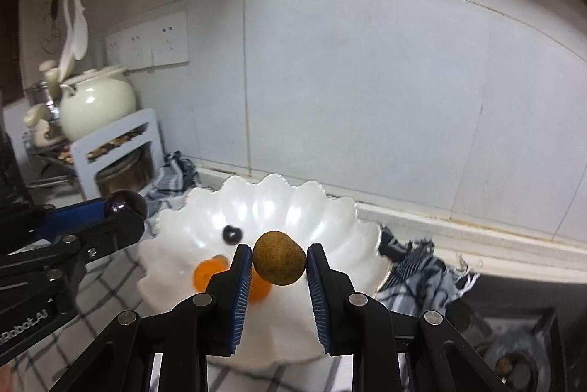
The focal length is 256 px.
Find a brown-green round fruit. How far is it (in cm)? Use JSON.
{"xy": [280, 257], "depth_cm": 11.5}
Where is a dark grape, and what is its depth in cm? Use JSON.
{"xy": [231, 234], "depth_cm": 34.4}
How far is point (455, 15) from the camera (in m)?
0.20
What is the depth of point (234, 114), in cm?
39.4
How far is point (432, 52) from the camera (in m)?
0.24
